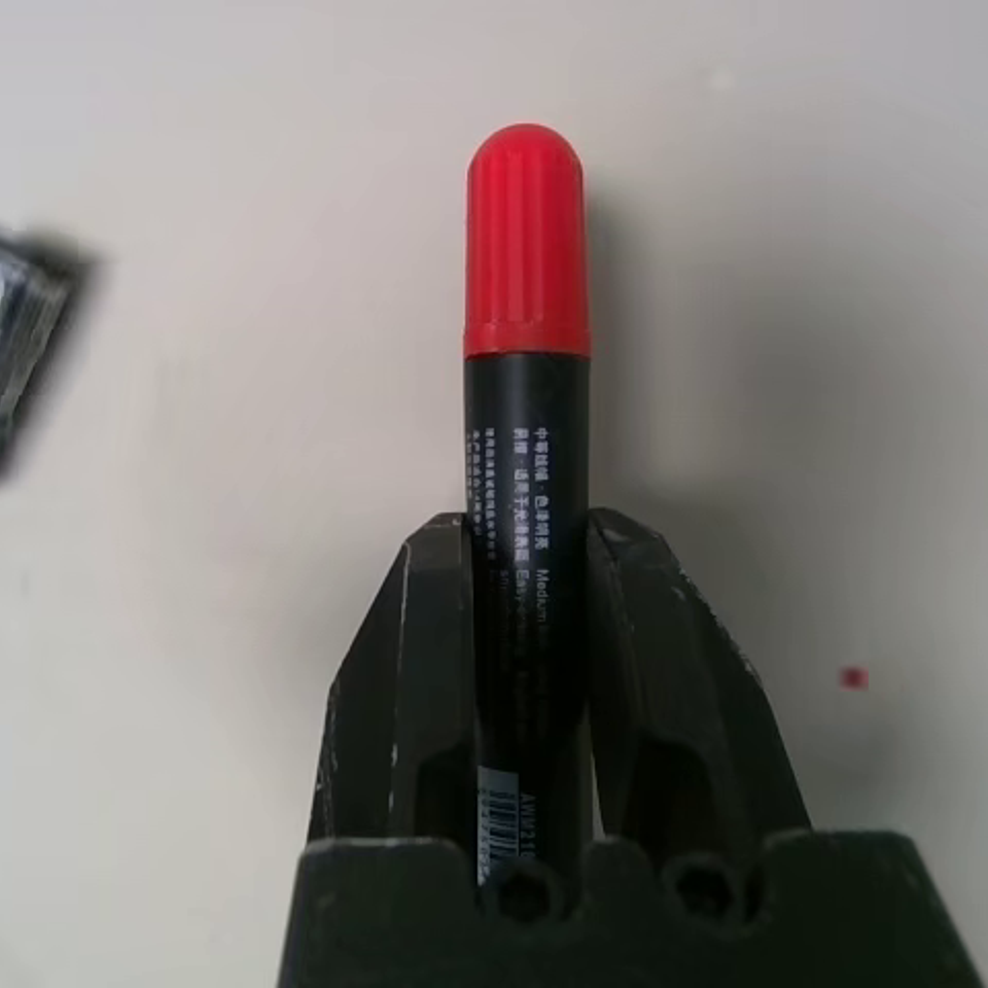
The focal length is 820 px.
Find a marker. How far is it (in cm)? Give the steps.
Position in the image: (525, 303)
Edges: (468, 503), (587, 503)
Size in pixels = 587 - 468 = 119 px
Physical size ≈ 1.7 cm
Distance = focal length × physical size / size in pixels = 820 × 1.7 / 119 = 11.7 cm
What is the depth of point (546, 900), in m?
0.062
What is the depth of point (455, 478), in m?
0.142
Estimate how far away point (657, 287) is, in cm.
14.5
